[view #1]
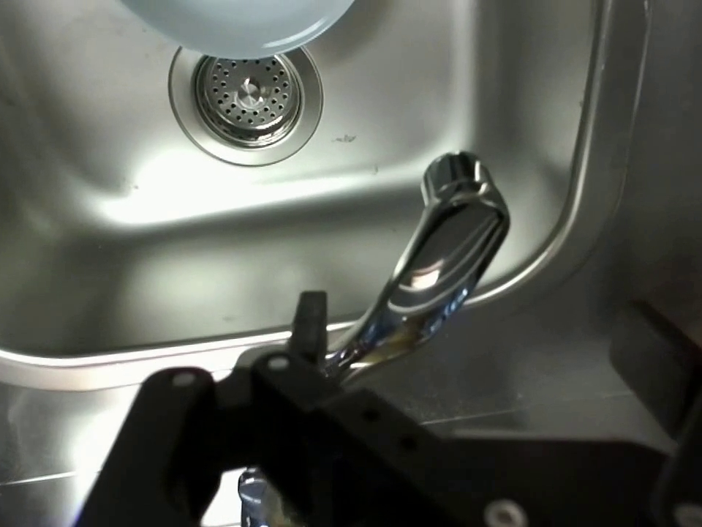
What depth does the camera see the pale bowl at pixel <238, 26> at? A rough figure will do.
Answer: Approx. 390 mm.
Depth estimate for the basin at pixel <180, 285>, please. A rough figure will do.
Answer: Approx. 441 mm.
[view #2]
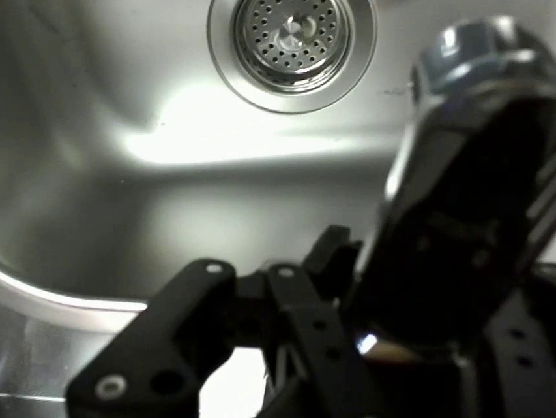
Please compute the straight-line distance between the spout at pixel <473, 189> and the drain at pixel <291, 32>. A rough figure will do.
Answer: Approx. 305 mm.
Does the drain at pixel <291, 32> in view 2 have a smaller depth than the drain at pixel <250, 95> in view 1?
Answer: Yes.
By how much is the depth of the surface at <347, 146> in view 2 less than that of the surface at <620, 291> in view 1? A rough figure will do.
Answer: 73 mm.
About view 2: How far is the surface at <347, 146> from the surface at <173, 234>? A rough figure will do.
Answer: Approx. 164 mm.
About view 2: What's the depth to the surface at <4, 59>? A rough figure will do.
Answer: Approx. 324 mm.
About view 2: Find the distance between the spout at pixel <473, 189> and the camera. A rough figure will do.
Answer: Approx. 86 mm.
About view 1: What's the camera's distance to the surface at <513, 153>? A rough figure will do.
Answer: Approx. 447 mm.
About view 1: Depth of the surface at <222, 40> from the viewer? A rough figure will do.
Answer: Approx. 379 mm.
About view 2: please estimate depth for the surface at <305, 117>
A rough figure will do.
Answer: Approx. 401 mm.
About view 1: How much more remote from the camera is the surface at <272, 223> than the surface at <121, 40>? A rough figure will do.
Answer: Approx. 87 mm.
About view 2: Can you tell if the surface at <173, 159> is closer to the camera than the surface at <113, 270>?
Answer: No.
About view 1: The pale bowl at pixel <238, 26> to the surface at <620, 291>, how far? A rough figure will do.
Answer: Approx. 395 mm.
